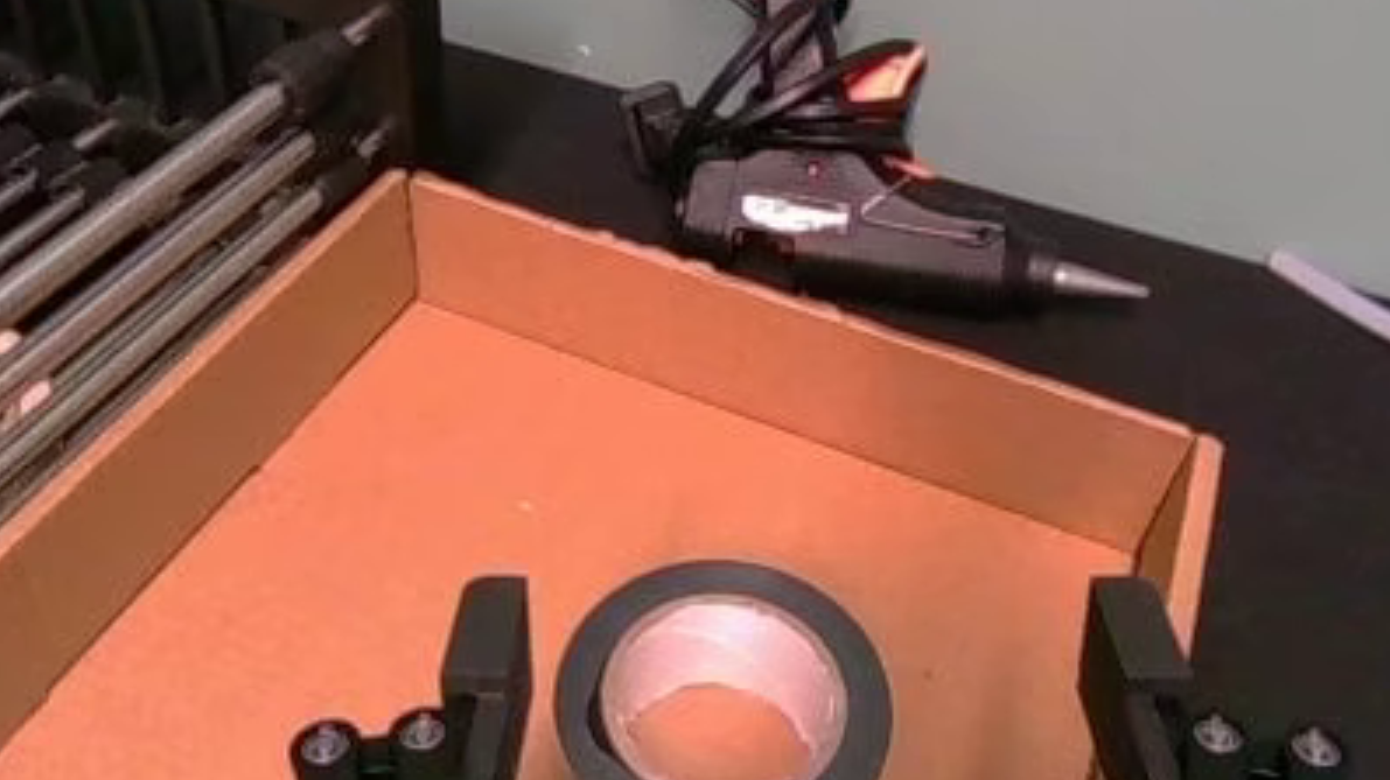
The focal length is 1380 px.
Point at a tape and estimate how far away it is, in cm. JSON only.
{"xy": [726, 701], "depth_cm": 27.4}
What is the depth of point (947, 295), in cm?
36.8
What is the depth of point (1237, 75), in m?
0.365
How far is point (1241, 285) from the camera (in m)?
0.393
